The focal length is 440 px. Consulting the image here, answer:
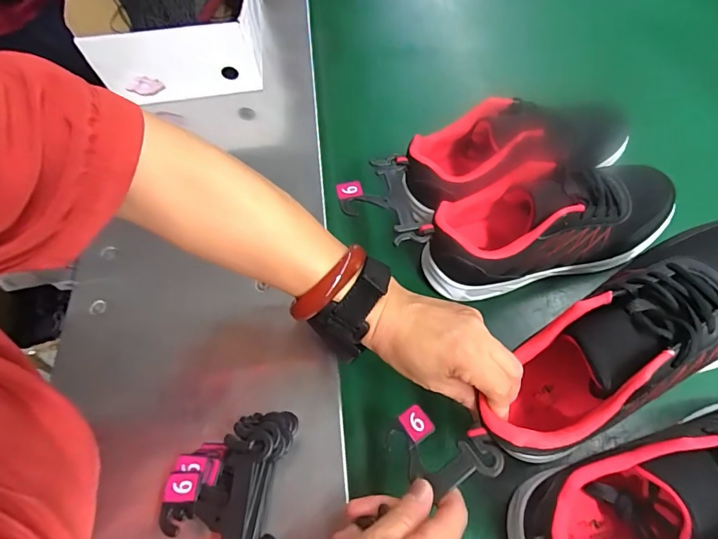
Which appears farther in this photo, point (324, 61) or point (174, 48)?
point (324, 61)

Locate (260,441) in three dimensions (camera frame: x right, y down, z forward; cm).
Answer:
(-6.9, 12.6, 33.7)

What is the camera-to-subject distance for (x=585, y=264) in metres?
0.410

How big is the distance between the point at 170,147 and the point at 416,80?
1.465ft

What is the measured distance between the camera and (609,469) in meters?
0.282

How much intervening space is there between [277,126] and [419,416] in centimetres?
43.3

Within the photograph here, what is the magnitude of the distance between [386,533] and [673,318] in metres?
0.227

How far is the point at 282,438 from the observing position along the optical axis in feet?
1.118

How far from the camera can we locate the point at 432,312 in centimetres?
30.7

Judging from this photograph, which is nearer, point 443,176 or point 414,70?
point 443,176

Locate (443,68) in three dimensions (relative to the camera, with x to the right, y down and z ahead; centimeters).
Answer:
(12.3, -28.6, 60.8)

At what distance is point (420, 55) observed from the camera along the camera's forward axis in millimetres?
629

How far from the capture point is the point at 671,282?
287 millimetres

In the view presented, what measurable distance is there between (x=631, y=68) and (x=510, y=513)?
0.809 metres

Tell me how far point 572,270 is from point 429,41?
1.390 ft

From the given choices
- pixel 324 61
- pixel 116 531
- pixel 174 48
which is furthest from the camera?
pixel 324 61

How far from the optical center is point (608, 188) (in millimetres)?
389

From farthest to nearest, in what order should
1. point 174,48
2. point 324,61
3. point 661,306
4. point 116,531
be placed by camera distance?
point 324,61
point 174,48
point 116,531
point 661,306

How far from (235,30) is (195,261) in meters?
0.258

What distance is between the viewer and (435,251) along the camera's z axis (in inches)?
15.71

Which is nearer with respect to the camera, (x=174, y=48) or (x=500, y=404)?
(x=500, y=404)

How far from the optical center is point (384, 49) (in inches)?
25.98

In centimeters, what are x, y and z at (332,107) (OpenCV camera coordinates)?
(-3.6, -25.4, 69.2)
